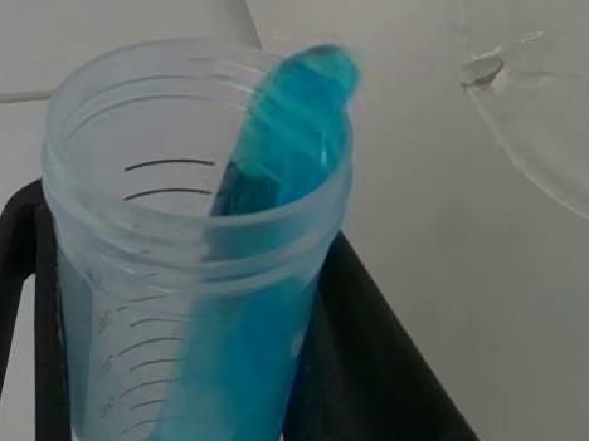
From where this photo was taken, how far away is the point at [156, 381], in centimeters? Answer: 10.2 cm
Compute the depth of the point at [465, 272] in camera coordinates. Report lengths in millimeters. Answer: 340 mm
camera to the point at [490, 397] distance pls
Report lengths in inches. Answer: 13.2 in
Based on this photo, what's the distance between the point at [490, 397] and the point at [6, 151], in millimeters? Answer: 229 mm
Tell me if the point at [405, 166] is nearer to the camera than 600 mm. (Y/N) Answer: Y
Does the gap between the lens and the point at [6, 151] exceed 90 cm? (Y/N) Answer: N
